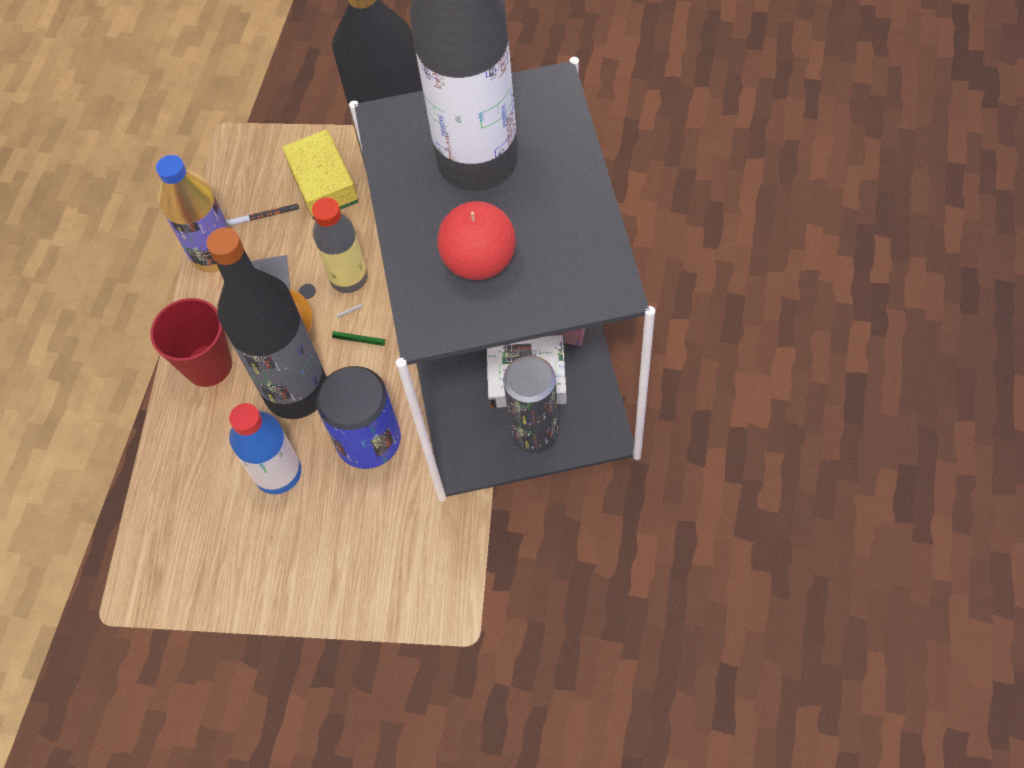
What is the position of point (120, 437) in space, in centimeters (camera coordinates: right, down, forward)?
(-71.7, 9.8, 214.7)

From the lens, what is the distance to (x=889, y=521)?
1.228m

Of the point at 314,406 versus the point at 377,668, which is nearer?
the point at 377,668

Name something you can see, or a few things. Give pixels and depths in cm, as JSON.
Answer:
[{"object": "can", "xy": [531, 403], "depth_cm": 116.6}, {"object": "sponge", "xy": [320, 170], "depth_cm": 143.2}]

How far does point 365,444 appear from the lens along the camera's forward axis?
4.040 ft

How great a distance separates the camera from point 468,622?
1.205 metres

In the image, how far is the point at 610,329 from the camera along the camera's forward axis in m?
1.353

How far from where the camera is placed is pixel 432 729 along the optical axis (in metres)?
1.158

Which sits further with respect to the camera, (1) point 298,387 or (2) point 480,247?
(1) point 298,387

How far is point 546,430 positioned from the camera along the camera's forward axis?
1.232m

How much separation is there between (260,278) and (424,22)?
0.340 metres

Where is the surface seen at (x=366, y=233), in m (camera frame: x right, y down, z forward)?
(-0.178, -0.184, 1.435)

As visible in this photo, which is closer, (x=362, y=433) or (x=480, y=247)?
(x=480, y=247)

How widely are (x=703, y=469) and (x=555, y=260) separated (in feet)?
1.158

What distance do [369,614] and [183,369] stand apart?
0.344m

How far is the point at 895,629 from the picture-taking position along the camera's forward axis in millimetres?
1176

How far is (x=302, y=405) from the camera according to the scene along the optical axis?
130.1cm

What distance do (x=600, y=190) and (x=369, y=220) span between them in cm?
45.9
